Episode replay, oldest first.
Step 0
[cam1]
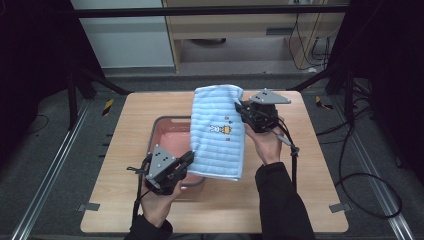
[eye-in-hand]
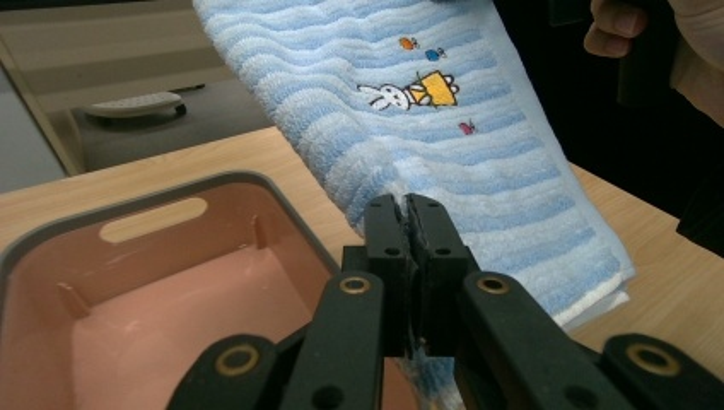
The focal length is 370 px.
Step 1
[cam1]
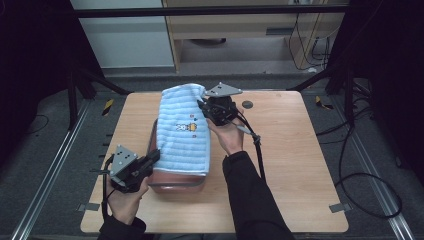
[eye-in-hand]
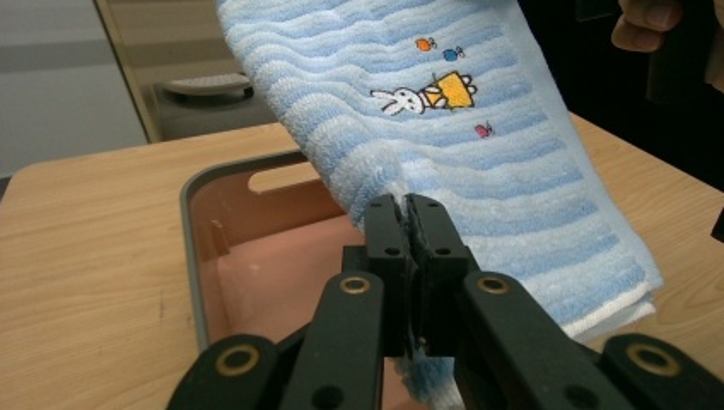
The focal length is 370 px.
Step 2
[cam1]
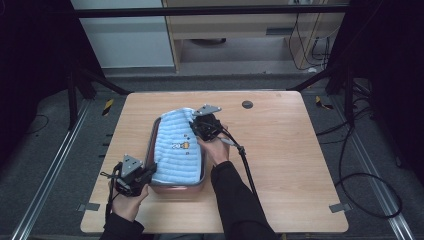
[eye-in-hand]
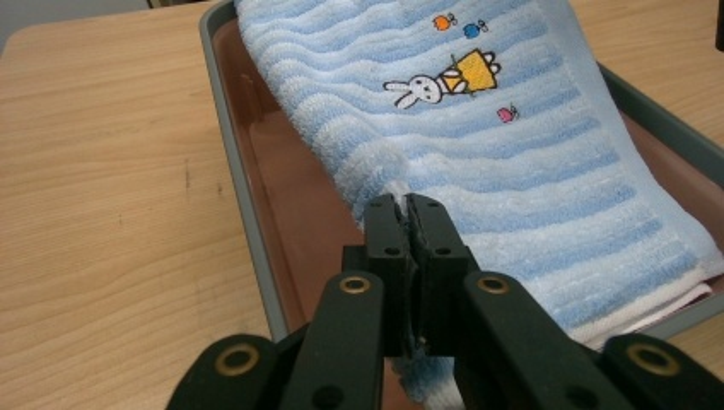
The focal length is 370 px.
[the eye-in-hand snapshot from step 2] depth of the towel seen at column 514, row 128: 18 centimeters
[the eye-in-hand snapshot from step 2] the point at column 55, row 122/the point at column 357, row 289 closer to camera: The point at column 357, row 289
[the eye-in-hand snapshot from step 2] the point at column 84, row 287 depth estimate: 21 centimeters
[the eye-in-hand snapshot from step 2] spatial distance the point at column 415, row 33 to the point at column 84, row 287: 23 centimeters
